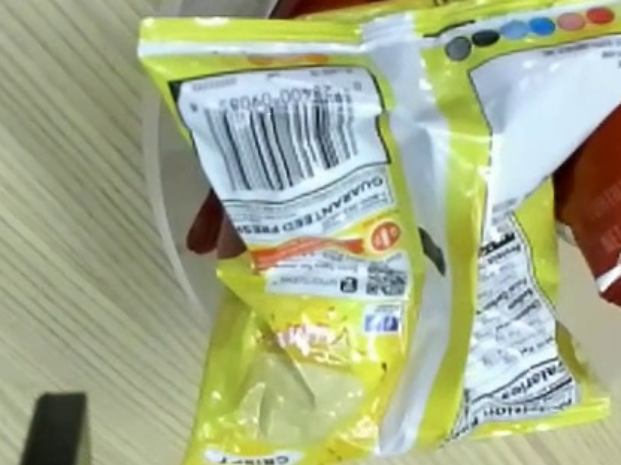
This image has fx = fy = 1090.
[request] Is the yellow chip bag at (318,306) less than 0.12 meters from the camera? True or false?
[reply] False.
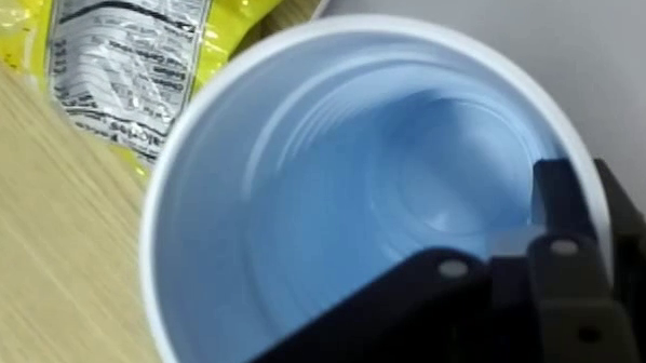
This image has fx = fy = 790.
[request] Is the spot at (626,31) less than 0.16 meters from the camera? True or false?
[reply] False.
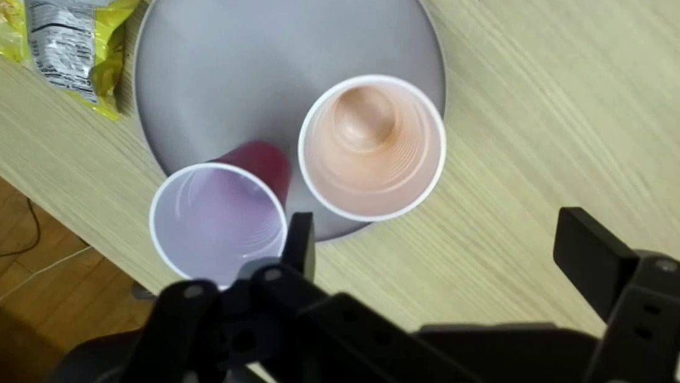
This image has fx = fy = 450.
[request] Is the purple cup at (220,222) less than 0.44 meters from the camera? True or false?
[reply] True.
